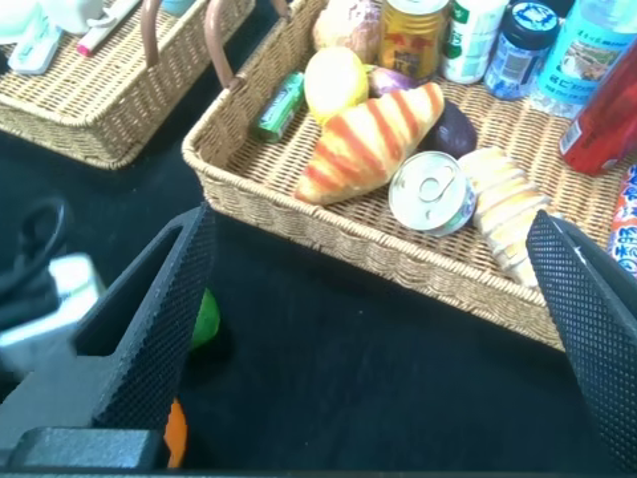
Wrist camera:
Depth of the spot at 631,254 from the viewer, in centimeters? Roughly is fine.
About 33 cm.

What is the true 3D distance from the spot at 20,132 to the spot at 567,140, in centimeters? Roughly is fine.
About 55 cm.

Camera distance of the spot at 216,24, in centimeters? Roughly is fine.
About 36 cm.

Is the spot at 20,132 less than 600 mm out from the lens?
Yes.

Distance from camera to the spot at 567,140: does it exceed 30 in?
No.

